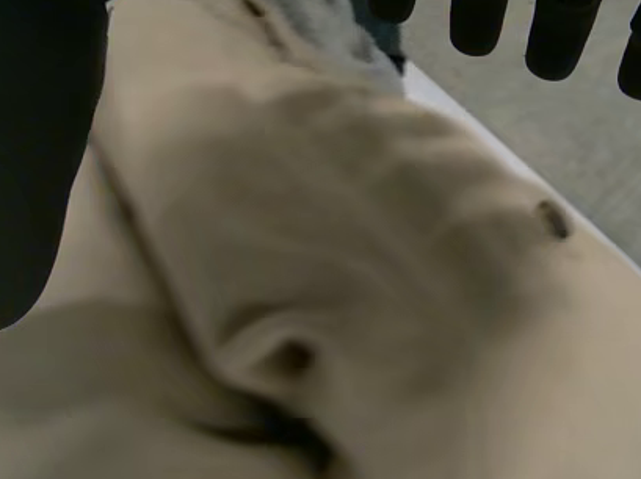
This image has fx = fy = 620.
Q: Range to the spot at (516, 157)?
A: Maybe 78.1 cm.
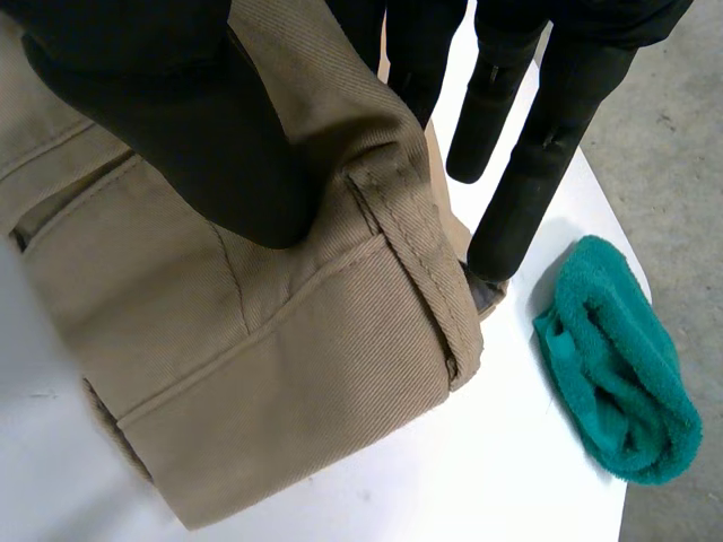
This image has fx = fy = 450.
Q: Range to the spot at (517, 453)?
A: Maybe 30.3 cm.
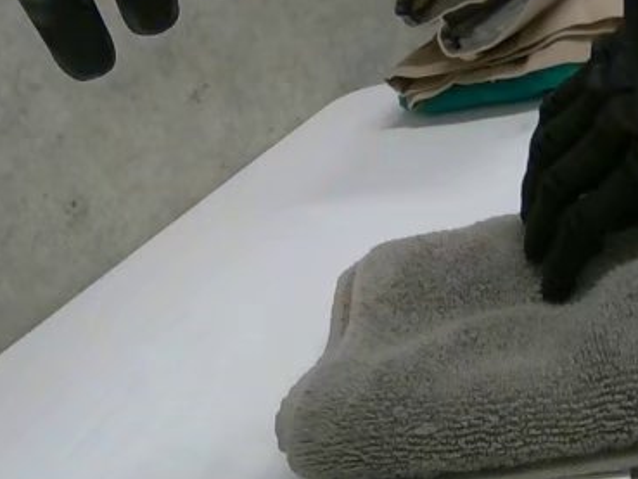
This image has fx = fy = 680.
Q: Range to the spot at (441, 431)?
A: Maybe 25.1 cm.
